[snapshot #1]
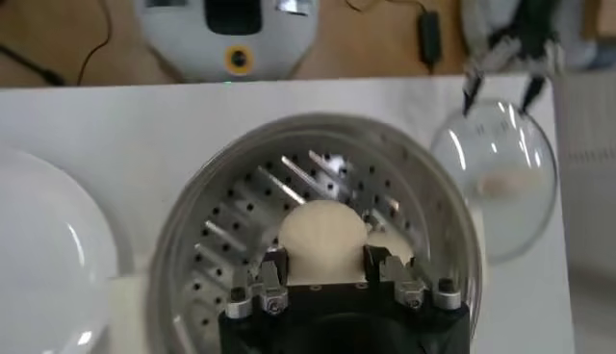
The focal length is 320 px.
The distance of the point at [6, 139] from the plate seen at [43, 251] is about 14.3 cm.
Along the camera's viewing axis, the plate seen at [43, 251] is 39.2 cm out.
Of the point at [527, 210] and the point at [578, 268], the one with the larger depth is the point at [578, 268].
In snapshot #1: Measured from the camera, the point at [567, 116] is 94.6 cm away.
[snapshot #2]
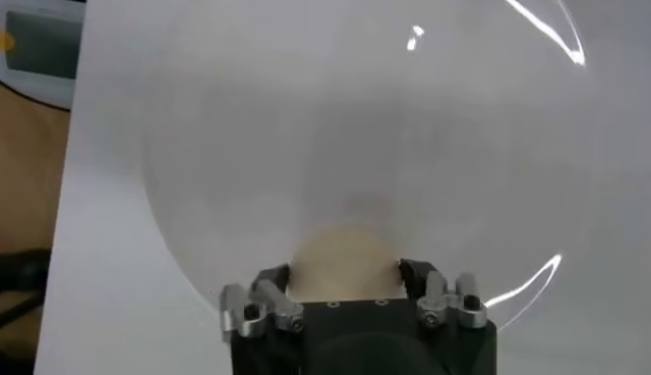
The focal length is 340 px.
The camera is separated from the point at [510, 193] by 24.7 cm.
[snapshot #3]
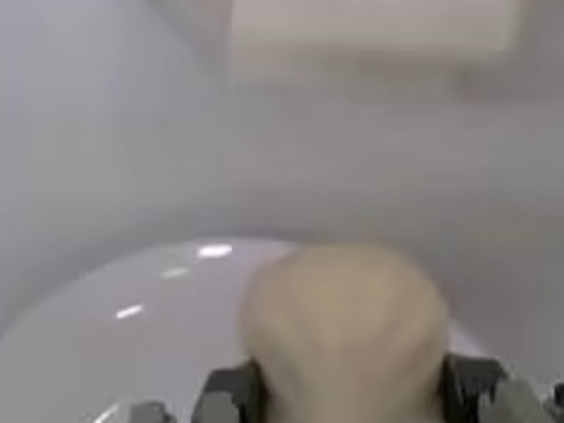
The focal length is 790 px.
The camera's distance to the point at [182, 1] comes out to 37.7 cm.
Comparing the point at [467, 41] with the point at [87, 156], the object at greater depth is the point at [87, 156].
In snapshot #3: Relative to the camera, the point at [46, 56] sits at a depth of 41.4 cm.
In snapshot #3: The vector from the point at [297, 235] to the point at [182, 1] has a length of 12.8 cm.
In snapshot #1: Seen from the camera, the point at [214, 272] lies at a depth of 31.0 cm.
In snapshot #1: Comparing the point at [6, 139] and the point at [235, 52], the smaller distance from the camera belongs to the point at [6, 139].
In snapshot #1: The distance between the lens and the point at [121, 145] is 41.8 cm.
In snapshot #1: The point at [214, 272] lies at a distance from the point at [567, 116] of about 111.5 cm.
